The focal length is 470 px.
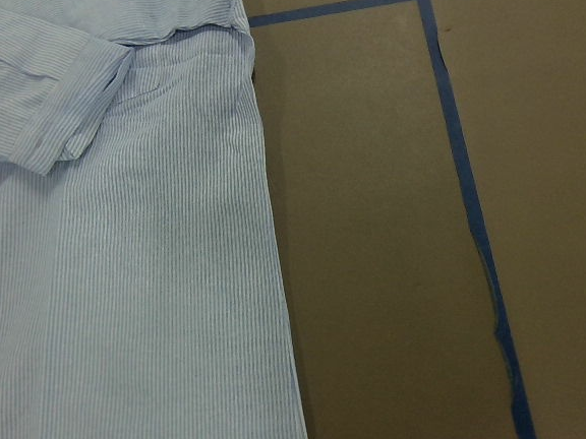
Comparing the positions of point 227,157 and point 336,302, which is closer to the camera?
point 336,302

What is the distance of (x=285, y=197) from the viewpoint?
320 millimetres

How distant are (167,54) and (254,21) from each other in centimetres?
7.4

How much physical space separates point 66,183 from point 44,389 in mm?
139

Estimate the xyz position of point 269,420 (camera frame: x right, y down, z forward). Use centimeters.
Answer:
(-1.4, 11.7, 27.5)

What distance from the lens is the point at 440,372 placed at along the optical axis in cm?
27.5

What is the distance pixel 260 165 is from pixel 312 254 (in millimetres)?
72

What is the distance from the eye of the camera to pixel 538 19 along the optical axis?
1.113ft

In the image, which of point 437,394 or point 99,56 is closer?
point 437,394

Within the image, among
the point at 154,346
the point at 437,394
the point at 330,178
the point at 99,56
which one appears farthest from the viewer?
the point at 99,56

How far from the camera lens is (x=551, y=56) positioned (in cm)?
32.9

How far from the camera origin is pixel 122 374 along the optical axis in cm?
29.3

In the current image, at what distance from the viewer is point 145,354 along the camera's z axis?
0.969 ft

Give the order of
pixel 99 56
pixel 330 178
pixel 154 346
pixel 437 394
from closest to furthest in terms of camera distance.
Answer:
1. pixel 437 394
2. pixel 154 346
3. pixel 330 178
4. pixel 99 56

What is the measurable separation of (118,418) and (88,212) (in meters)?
0.138

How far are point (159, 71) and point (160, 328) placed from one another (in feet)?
0.638

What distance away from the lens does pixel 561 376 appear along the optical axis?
266 mm

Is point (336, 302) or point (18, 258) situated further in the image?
point (18, 258)

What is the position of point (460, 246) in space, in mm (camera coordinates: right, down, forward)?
(105, 17, 296)

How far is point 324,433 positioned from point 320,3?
30.8 cm

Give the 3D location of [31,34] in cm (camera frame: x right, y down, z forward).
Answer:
(-21.3, -15.1, 37.9)

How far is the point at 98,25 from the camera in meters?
0.374

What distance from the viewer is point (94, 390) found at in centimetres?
29.2
